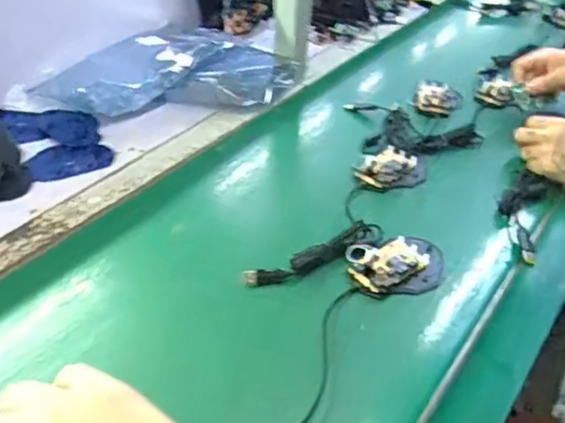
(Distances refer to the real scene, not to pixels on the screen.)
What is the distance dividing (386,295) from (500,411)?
0.514 feet

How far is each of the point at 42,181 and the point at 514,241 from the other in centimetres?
56.7

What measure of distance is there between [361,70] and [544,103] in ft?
0.97

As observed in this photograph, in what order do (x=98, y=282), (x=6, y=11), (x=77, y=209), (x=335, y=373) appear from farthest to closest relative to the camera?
(x=6, y=11), (x=77, y=209), (x=98, y=282), (x=335, y=373)

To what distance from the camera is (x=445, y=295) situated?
2.030 ft

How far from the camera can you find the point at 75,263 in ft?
2.05

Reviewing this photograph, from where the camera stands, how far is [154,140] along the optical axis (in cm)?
82.7

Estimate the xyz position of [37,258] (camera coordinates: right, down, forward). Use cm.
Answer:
(-25.5, 4.9, 62.5)

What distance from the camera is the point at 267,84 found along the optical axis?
934 mm

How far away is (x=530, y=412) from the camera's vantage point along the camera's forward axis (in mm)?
778

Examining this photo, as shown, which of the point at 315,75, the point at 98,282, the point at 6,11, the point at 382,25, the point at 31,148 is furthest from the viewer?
the point at 382,25

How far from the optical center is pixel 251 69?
0.93m

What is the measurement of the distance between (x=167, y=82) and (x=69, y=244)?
1.096 feet

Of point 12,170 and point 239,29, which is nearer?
point 12,170

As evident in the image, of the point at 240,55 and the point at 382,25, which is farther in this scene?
the point at 382,25

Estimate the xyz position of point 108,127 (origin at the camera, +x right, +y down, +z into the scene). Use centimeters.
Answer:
(-24.4, -11.7, 83.9)

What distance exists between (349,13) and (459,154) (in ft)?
1.66

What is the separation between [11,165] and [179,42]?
342 mm

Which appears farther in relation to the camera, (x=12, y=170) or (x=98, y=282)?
(x=12, y=170)

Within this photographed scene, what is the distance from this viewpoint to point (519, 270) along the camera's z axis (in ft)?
2.10

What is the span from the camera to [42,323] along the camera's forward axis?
21.91 inches

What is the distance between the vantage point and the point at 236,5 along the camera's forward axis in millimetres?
1155

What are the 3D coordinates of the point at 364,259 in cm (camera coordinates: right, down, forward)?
(8.6, 5.0, 63.2)
